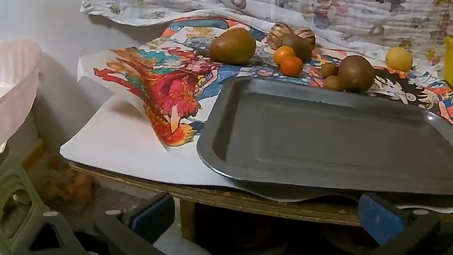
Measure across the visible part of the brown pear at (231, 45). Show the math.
True size ≈ 6.8 cm
Edges: (211, 43), (256, 48)
Size in the image = √((256 - 211)² + (48 - 43)²) = 45 px
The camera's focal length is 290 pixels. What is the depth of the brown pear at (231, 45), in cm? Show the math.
Depth = focal length × true size / size in the image = 290 × 6.8 / 45 = 43.8 cm
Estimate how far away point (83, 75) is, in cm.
21.8
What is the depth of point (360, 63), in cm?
40.0
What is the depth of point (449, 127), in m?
0.326
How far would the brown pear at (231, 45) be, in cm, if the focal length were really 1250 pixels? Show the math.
Depth = focal length × true size / size in the image = 1250 × 6.8 / 45 = 188.9 cm
